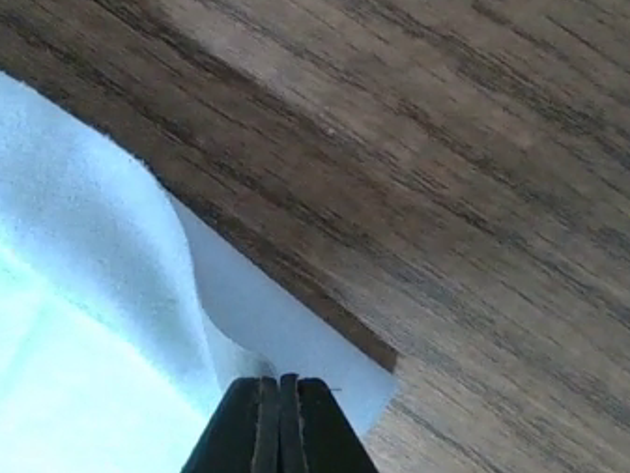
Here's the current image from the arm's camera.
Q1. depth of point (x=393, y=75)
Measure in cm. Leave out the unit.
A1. 12.4

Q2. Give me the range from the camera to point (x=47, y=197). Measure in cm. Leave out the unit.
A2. 11.2

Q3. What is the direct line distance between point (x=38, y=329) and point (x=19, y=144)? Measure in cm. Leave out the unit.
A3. 4.5

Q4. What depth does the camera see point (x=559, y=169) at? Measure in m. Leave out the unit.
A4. 0.127

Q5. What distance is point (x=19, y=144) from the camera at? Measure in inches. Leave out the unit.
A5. 4.4

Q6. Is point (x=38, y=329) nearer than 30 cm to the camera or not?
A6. yes

